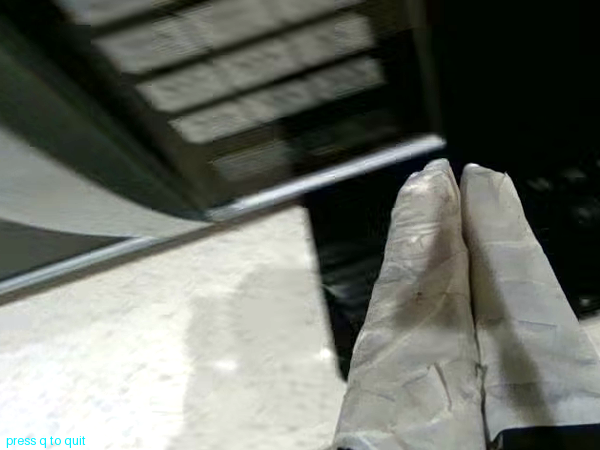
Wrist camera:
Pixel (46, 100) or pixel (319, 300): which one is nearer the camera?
Pixel (46, 100).
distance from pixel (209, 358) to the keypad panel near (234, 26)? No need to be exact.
About 16 centimeters.
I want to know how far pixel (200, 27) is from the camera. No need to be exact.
About 17 centimeters.
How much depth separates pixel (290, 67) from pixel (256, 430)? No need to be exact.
About 8 centimeters.
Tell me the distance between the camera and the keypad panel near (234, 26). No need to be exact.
About 17 centimeters.
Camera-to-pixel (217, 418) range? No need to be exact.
About 27 centimeters.
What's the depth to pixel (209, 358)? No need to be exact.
About 28 centimeters.
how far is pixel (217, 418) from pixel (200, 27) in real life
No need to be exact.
About 17 centimeters.
